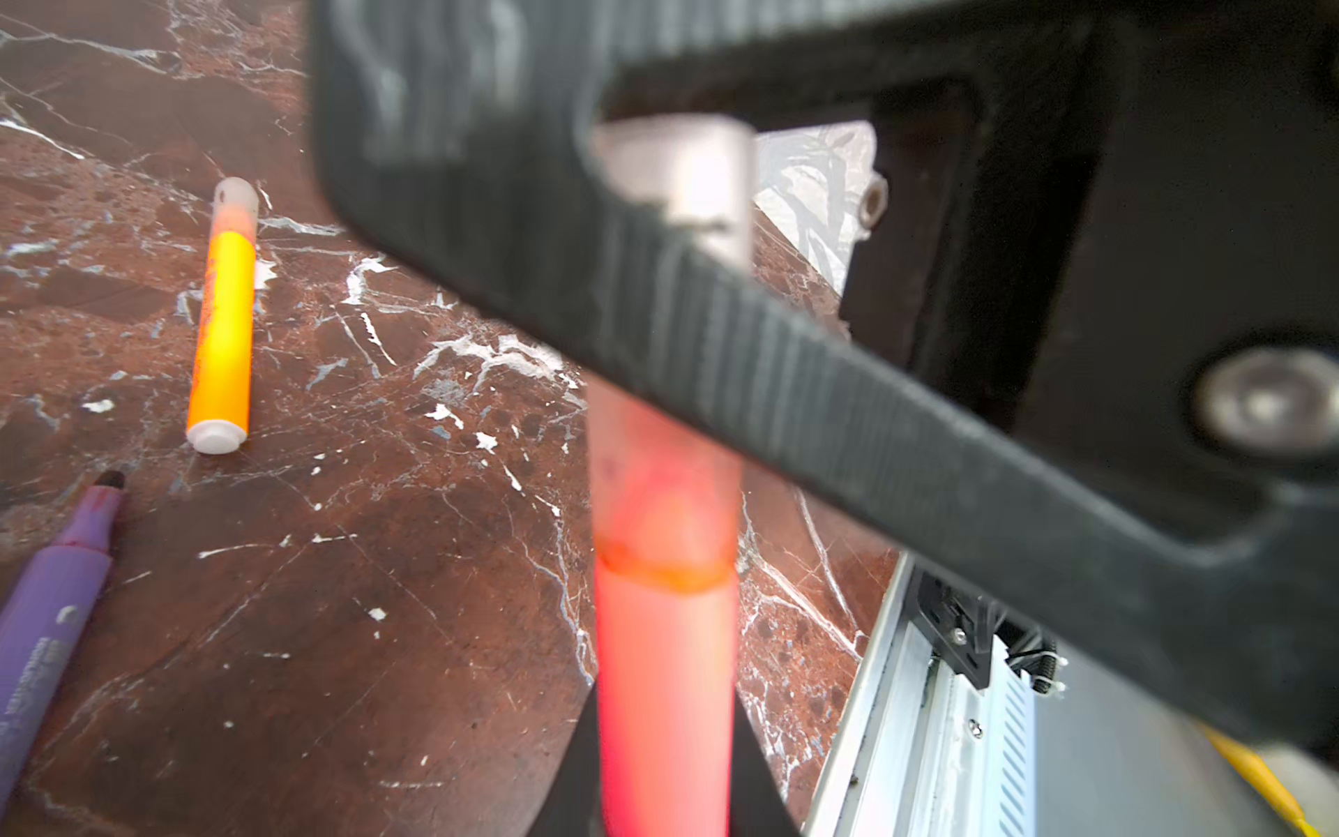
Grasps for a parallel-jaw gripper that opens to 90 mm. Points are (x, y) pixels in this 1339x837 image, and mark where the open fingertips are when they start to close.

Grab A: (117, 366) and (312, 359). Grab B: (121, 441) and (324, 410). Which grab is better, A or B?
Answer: A

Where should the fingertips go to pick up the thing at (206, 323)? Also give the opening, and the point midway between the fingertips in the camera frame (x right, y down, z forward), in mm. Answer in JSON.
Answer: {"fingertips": [[168, 302], [287, 314]], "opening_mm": 37, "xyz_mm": [-184, -42, 198]}

